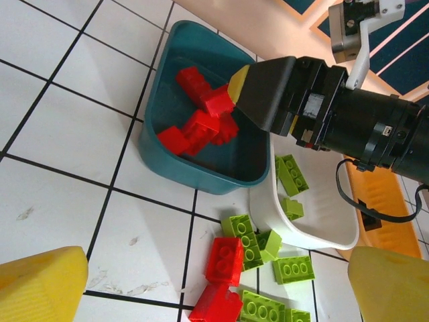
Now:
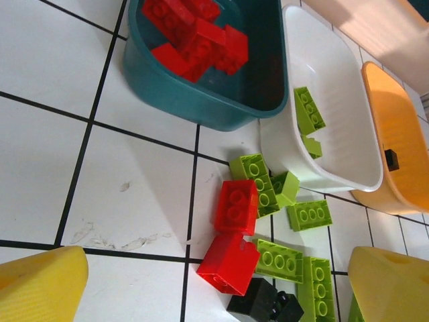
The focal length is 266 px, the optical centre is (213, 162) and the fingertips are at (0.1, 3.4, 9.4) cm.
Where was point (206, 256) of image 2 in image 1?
[197, 304]
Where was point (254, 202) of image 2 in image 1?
[239, 257]
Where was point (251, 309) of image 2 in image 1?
out of view
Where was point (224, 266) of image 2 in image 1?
[211, 313]
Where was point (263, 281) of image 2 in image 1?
out of view
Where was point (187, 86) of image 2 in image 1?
[185, 164]
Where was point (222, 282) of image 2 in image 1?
out of view
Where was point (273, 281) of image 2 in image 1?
out of view
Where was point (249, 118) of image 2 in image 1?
[236, 187]
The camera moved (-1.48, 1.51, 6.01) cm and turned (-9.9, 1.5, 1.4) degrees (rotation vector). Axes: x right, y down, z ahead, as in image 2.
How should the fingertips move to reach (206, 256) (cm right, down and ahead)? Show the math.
In image 1: (197, 304)
Lens distortion: small
Without the rotation = (197, 304) rotated by (9.9, -1.5, -1.4) degrees = (194, 250)
Parallax in x = 194 - 206 = -12 px
Pixels from centre = 194 - 213 = -19 px
Depth = (focal length * move right - pixels from centre * move ahead) / parallax = (266 * (-1.48) - (-19) * 6.01) / (-12) = (-393.68 - (-114.19)) / (-12) = -279.49 / (-12) = 23.3 cm
Right of the camera = (x - centre x) * depth / focal length = (206 - 213) * 23.3 / 266 = -0.6 cm
Down from the camera = (y - centre y) * depth / focal length = (256 - 162) * 23.3 / 266 = 8.2 cm
From the fingertips = (right, down, depth) - fingertips = (-0.6, 8.2, 23.3) - (0.1, 3.4, 9.4) = (-0.7, 4.8, 13.9) cm
Is that point where the fingertips would close? no
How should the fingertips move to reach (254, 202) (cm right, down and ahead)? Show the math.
In image 1: (239, 257)
Lens distortion: small
Without the rotation = (239, 257) rotated by (9.9, -1.5, -1.4) degrees = (233, 207)
Parallax in x = 233 - 254 = -21 px
Pixels from centre = 233 - 213 = 20 px
Depth = (focal length * move right - pixels from centre * move ahead) / parallax = (266 * (-1.48) - 20 * 6.01) / (-21) = (-393.68 - 120.2) / (-21) = -513.88 / (-21) = 24.5 cm
Right of the camera = (x - centre x) * depth / focal length = (254 - 213) * 24.5 / 266 = 3.8 cm
Down from the camera = (y - centre y) * depth / focal length = (202 - 162) * 24.5 / 266 = 3.7 cm
From the fingertips = (right, down, depth) - fingertips = (3.8, 3.7, 24.5) - (0.1, 3.4, 9.4) = (3.7, 0.3, 15.1) cm
Is that point where the fingertips would close? no
